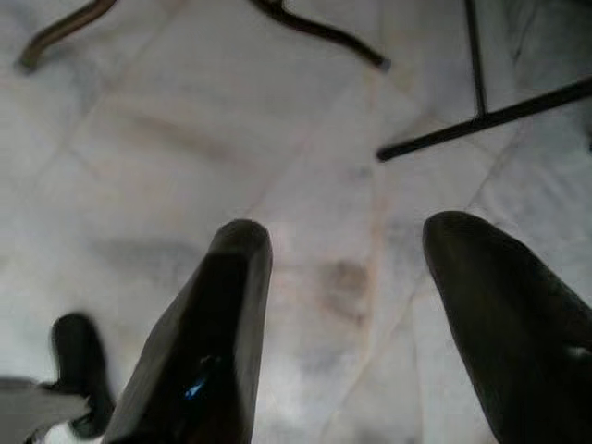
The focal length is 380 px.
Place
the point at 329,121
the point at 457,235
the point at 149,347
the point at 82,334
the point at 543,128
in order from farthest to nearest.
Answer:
the point at 543,128 → the point at 329,121 → the point at 82,334 → the point at 457,235 → the point at 149,347

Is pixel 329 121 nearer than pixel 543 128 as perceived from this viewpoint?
Yes

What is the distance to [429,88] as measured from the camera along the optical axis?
70.8 cm

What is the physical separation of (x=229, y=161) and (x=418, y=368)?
19.04 inches

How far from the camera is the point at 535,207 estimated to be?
0.709 meters

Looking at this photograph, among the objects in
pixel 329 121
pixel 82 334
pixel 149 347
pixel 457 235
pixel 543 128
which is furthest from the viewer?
pixel 543 128

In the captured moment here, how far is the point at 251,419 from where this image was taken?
0.072 meters

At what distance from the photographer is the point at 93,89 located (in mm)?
619

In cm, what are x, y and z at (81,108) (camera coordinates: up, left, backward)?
(18.0, 35.3, -61.5)

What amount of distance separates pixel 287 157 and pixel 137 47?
31.4 cm

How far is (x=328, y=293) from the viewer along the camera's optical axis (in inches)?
24.63

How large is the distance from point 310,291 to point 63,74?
0.543 meters

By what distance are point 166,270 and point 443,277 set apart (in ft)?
1.863

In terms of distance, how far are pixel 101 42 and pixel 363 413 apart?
762mm

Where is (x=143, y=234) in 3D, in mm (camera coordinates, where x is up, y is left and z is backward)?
(-27, 245, -602)

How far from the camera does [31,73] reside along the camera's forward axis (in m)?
0.608

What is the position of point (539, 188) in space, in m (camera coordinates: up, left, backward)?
(0.057, -0.471, -0.720)

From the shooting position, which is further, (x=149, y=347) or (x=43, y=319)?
(x=43, y=319)

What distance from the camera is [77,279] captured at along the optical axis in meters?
0.582

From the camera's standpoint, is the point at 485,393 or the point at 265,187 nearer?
the point at 485,393

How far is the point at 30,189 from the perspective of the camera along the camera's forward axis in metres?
0.592

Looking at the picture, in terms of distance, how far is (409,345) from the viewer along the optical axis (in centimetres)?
65.4
